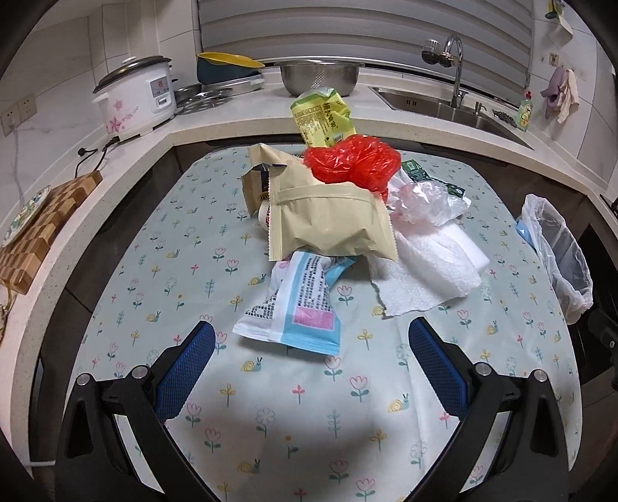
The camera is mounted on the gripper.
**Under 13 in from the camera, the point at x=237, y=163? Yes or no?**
No

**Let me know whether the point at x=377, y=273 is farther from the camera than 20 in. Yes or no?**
No

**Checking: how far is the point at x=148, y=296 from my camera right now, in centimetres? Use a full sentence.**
The range from the camera to the point at x=148, y=296 is 24.4 cm.

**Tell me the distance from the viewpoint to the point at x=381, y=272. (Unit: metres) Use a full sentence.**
The point at x=381, y=272 lies at roughly 0.258 m from the camera.

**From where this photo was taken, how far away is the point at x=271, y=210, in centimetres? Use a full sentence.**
The estimated depth of the point at x=271, y=210 from the camera is 23.9 cm.

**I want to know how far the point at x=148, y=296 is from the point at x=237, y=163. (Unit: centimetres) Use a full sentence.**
The vector from the point at x=148, y=296 to the point at x=237, y=163 has a length of 32.9 cm.

